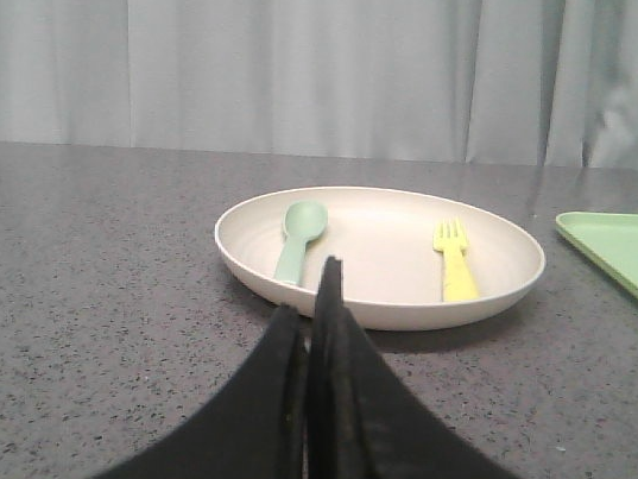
In terms of distance to the camera, between the pale grey-green spoon located at (299, 237) and point (366, 54) the larger belongs to point (366, 54).
Checking point (183, 298) against point (10, 152), the one with less depth is point (183, 298).
Looking through the camera, the yellow fork located at (458, 264) is about 407mm away.
